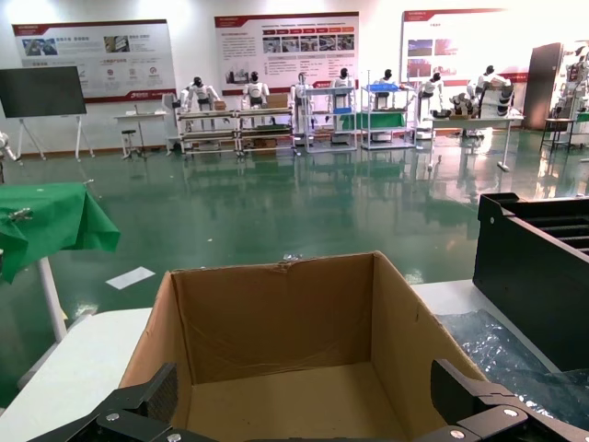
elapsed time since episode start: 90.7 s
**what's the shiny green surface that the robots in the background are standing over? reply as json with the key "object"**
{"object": "floor"}

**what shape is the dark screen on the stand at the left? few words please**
rectangular

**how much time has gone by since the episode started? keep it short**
90.7 s

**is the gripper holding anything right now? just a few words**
no, nothing held

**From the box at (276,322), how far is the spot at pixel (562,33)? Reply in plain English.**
The distance is about 8.46 m.

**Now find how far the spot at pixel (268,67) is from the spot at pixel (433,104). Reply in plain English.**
3.05 m or so.

